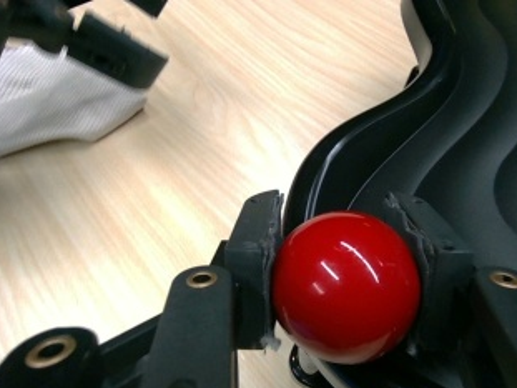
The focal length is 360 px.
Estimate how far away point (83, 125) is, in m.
0.268
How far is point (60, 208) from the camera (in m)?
0.242
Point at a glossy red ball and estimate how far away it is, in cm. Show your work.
Location: (344, 270)
Opposite edges: (346, 212), (346, 363)
Apparent span = 363 - 212 = 151 px
Physical span ≈ 3.2 cm
Depth = focal length * physical span / apparent span = 360 * 3.2 / 151 = 7.6 cm
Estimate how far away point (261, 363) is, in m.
0.196
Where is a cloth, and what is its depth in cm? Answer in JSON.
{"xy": [32, 99], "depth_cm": 27.3}
